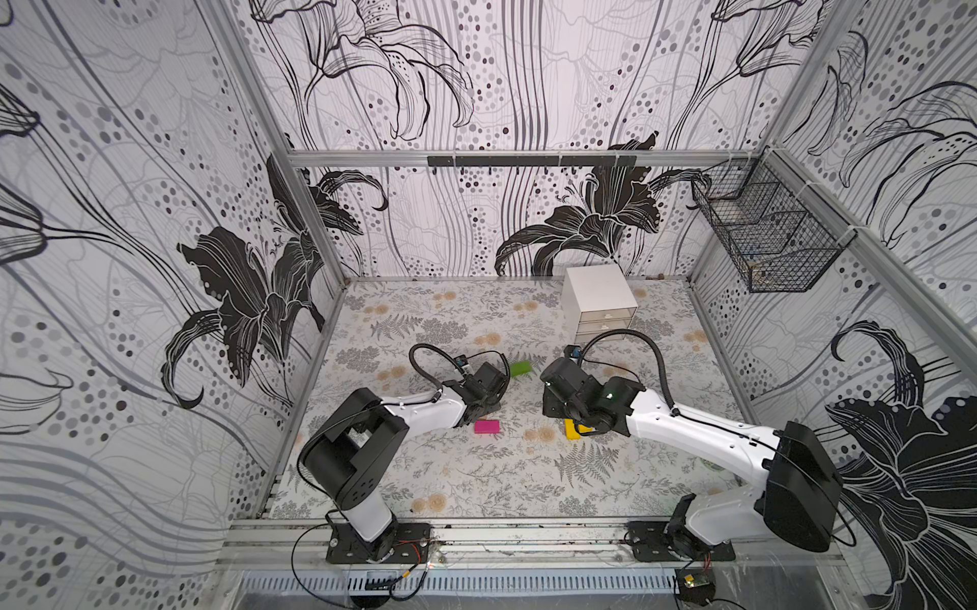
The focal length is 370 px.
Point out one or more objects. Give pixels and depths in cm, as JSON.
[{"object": "pink building block", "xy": [485, 426], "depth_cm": 90.9}, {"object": "black wire basket", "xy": [775, 225], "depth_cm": 90.6}]
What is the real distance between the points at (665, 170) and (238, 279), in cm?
106.3
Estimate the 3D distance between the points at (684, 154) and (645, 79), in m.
0.23
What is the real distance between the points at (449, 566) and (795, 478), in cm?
62.2
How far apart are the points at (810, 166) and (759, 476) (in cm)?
73.8
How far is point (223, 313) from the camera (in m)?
0.74
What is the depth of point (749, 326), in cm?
101.7
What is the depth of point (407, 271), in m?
1.25
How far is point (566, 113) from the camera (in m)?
0.88
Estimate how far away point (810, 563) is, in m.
0.73
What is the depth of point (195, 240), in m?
0.67
